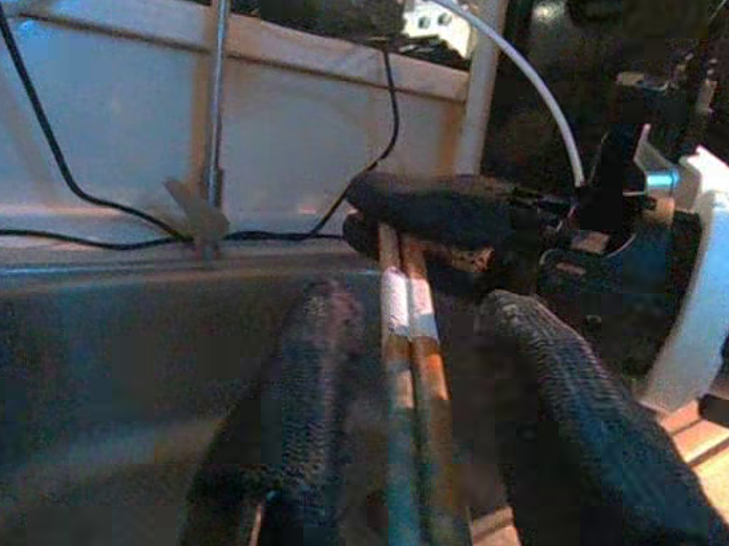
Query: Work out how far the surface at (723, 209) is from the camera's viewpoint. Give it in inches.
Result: 5.0 inches
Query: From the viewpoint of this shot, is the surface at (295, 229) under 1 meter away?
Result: Yes
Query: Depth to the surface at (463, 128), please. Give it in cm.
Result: 65.4 centimeters
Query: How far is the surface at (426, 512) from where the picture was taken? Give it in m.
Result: 0.078 meters
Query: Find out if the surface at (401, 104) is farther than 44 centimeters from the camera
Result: Yes
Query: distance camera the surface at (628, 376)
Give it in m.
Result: 0.140 meters
